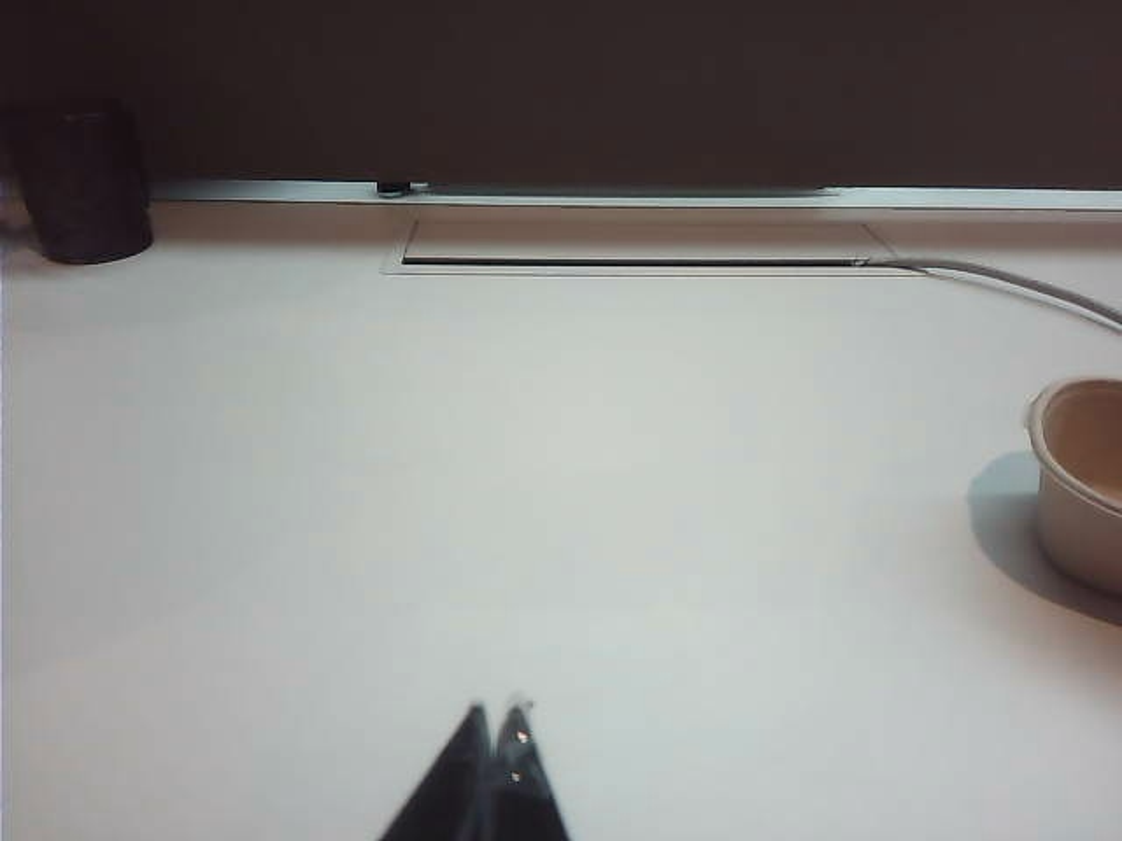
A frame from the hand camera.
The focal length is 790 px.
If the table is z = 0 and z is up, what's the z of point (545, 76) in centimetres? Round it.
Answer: 11
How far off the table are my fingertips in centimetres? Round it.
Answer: 14
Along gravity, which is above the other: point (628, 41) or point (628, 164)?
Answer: point (628, 41)
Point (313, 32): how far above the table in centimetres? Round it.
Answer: 13
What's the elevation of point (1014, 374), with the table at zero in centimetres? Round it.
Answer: 0
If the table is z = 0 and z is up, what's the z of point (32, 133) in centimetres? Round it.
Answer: 9
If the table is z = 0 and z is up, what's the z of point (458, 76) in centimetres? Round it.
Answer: 11
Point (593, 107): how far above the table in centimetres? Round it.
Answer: 9
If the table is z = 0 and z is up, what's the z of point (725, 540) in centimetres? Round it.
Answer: 0
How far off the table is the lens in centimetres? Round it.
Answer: 22
